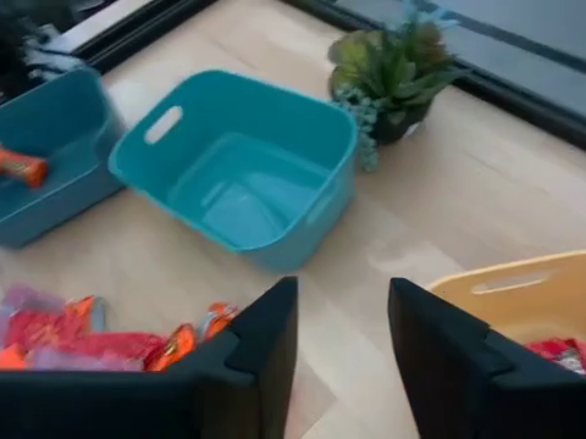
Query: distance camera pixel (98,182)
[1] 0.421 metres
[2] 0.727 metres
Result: [1] 0.421 metres
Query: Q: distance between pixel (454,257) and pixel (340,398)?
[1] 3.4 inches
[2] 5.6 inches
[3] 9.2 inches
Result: [2] 5.6 inches
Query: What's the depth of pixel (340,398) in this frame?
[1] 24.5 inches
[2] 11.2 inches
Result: [2] 11.2 inches
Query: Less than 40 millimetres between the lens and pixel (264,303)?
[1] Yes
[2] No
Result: [2] No
